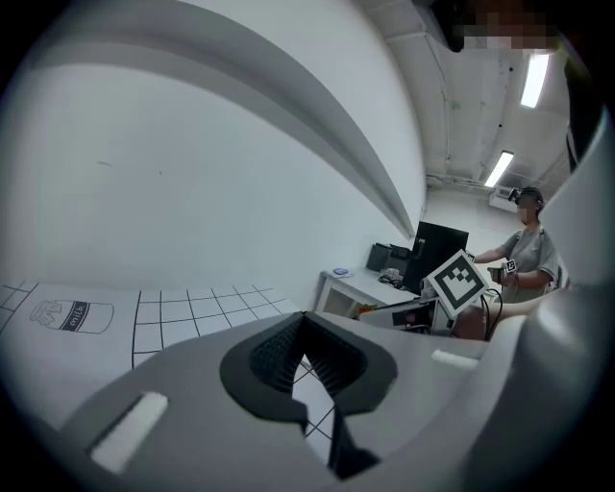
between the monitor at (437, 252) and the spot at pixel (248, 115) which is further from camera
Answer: the monitor at (437, 252)
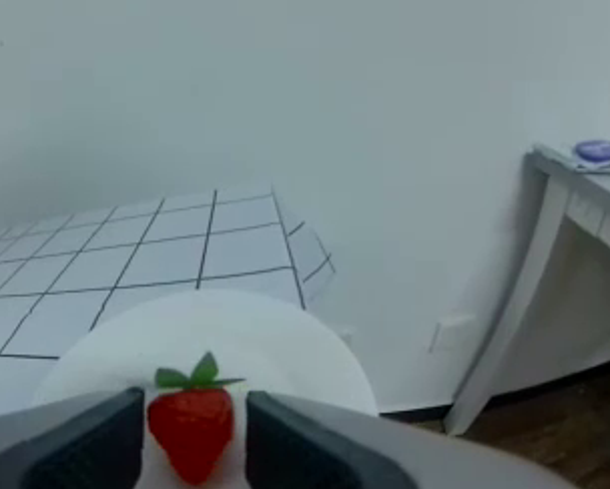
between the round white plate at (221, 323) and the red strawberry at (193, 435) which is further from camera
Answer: the round white plate
